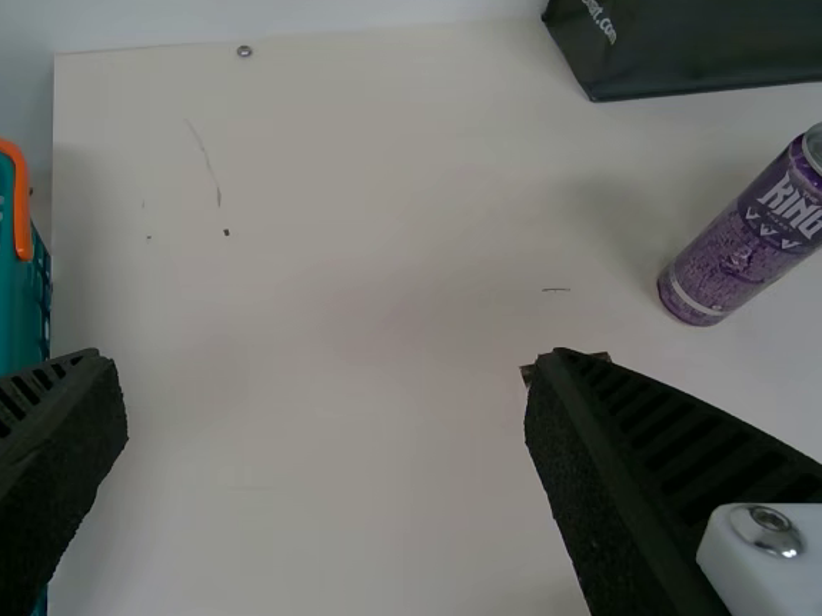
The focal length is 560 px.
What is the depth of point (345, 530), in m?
0.335
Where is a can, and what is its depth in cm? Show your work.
Pixel: (752, 246)
Edge pixels: (731, 203), (793, 266)
Size in the image = sqrt((793 - 731)^2 + (266 - 203)^2) = 88 px
Real size ≈ 5.3 cm
Distance = focal length * real size / size in the image = 560 * 5.3 / 88 = 33.7 cm
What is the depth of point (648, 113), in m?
0.528
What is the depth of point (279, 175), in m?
0.456
